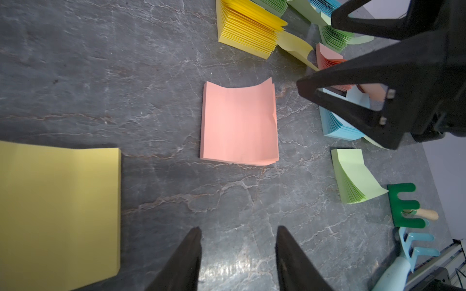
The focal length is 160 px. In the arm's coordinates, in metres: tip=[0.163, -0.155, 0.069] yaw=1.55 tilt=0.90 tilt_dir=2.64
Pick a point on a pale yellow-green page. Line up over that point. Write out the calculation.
Pale yellow-green page: at (60, 185)
Spot straight below the gripper: (201, 223)
Error right in the image ~ -0.094 m
Error up in the image ~ 0.027 m
Image right, in the arm's axes = (cos(yaw), sin(yaw)) = (cos(1.55), sin(1.55)) = (0.021, 1.000)
Image up, in the arm's axes = (-sin(yaw), cos(yaw)) = (-1.000, 0.021)
Move = error right * image right + error up * image up = -0.094 * (0.021, 1.000) + 0.027 * (-1.000, 0.021) = (-0.029, -0.093) m
New position = tip + move = (0.163, -0.155) + (-0.029, -0.093) = (0.134, -0.248) m
Length of the move = sqrt((-0.029)**2 + (-0.093)**2) = 0.097 m
Lined up to begin with (within 0.02 m)? 0.097 >= 0.02, so no
